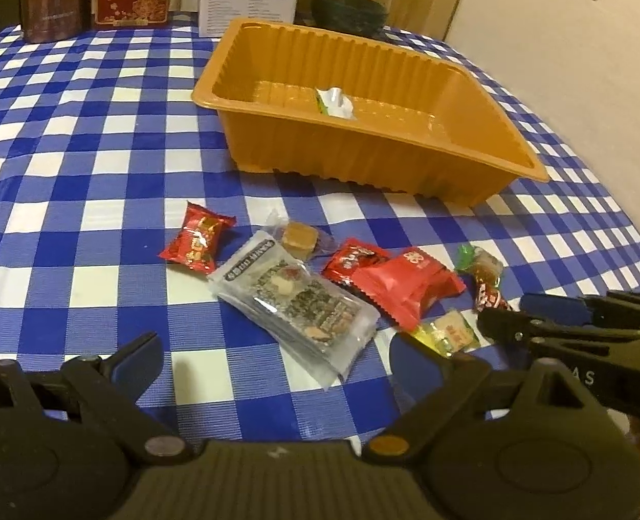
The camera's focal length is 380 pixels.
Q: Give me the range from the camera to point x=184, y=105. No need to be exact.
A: 32cm
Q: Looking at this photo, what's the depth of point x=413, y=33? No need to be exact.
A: 68cm
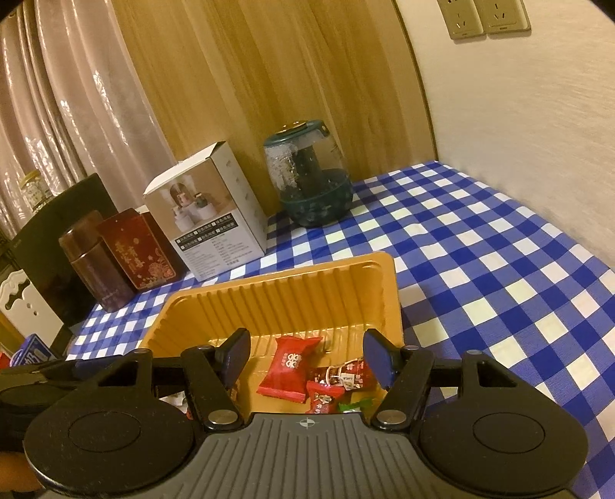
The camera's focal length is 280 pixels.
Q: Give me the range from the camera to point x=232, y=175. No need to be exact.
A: 43cm
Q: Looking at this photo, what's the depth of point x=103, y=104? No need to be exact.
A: 100cm
